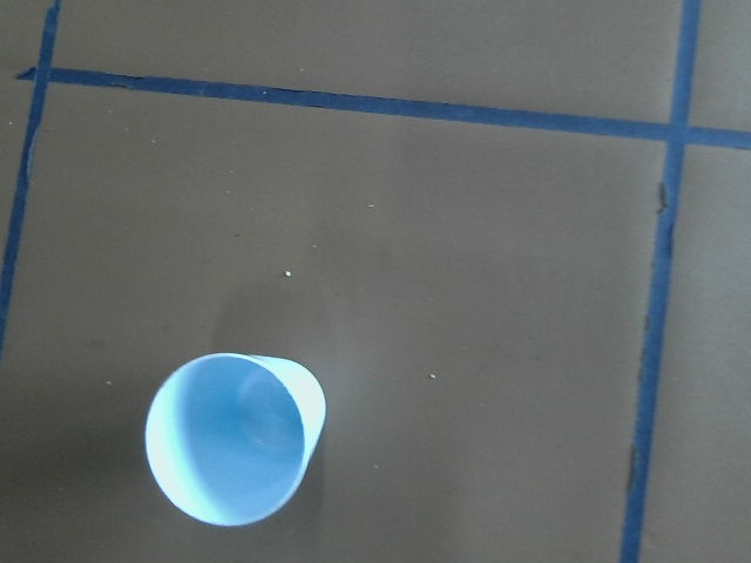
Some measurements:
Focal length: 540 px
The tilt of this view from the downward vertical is 8°.
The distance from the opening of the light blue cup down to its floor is 81 mm.
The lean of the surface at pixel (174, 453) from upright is 7°.
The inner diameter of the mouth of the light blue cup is 71 mm.
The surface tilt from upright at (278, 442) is 85°.
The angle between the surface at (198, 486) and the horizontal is 84°.
